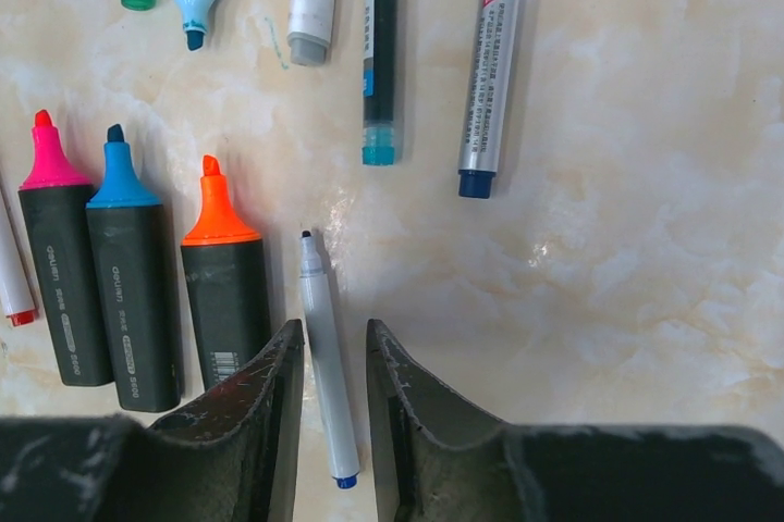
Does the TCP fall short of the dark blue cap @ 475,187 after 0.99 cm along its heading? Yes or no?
Yes
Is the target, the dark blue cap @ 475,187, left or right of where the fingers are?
Right
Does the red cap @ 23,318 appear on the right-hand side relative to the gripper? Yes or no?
No
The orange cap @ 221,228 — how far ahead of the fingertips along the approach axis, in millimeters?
23 mm
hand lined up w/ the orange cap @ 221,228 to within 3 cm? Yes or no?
No
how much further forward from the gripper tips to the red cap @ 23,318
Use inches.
0.9 in
